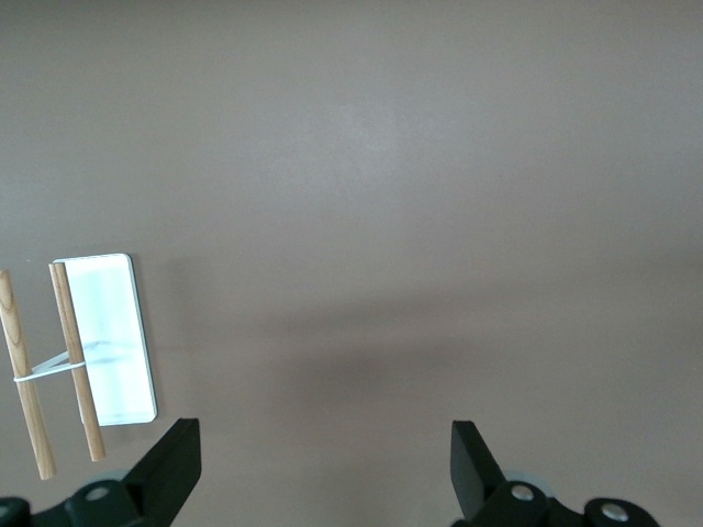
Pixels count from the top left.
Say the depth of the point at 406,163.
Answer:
approx. 54.1 cm
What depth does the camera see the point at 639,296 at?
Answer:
approx. 55.4 cm
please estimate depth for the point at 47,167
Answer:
approx. 55.8 cm
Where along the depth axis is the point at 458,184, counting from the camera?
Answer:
approx. 54.3 cm
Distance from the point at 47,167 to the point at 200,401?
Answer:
approx. 37.4 cm
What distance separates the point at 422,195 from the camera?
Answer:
approx. 54.6 cm
